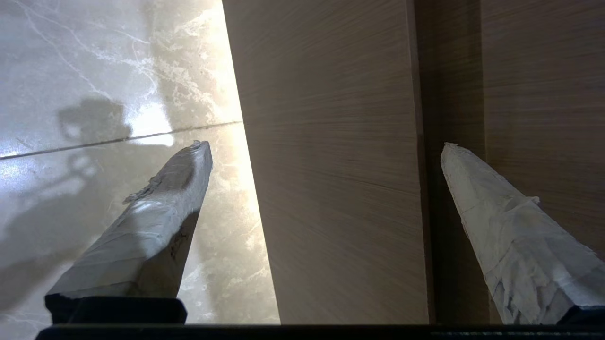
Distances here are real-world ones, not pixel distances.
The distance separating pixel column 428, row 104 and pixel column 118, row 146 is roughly 48cm.
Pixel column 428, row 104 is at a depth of 15cm.
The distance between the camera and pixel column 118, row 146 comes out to 48cm.
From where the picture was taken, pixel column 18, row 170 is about 42cm away.
